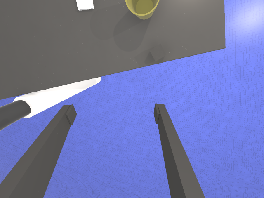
1. what is distance of pixel (75, 73) to the camera
1) 295 mm
2) 450 mm
2
2. In this picture, how far from the camera is the cup at pixel (142, 7)?
1) 353 mm
2) 173 mm
3) 84 mm
4) 41 mm
1
3. Quick sanity check: pixel (33, 111) more than 1000 mm out from the camera?
1) Yes
2) No
2
4. Let me know the depth of pixel (88, 61).
1) 761 mm
2) 2402 mm
3) 1352 mm
4) 429 mm
4
5. camera to pixel (90, 25) distance pls
1) 106 mm
2) 204 mm
3) 392 mm
3
6. What distance is pixel (120, 168) from the camera at?
1) 1454 mm
2) 774 mm
1
